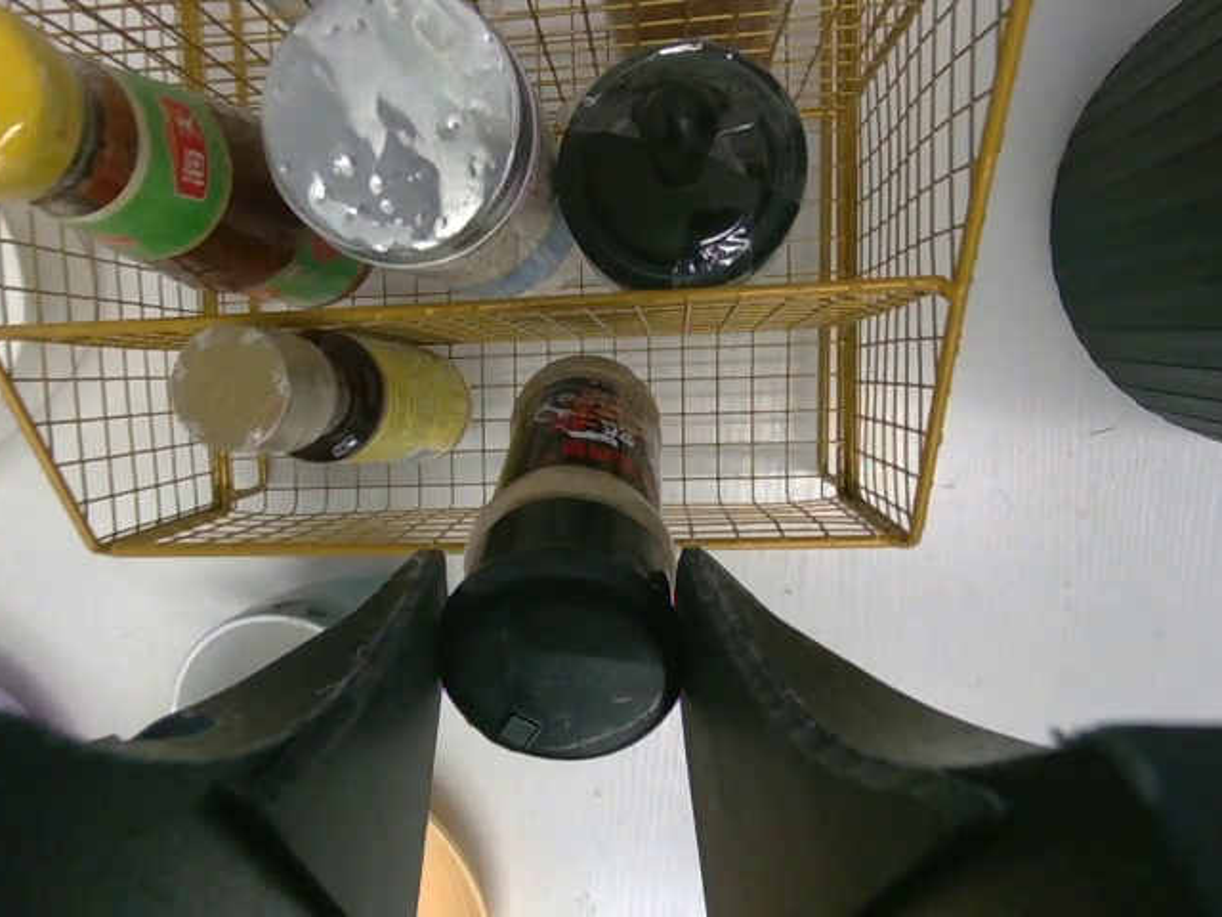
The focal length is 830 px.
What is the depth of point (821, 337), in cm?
34.4
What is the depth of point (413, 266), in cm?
18.5
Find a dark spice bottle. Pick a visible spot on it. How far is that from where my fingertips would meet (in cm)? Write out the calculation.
Where the fingertips would meet: pixel (564, 564), depth ≈ 14.9 cm
Dark spice bottle: pixel (27, 125), depth ≈ 14.0 cm
Forward = object depth − fingertip depth = 14.0 − 14.9 = -0.9 cm
Right of the fingertips ≈ -9.2 cm
Down from the fingertips ≈ -7.6 cm
Distance = √(forward² + right² + down²) = √((-0.9)² + (-9.2)² + (-7.6)²) = 12.0 cm
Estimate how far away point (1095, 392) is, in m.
0.338
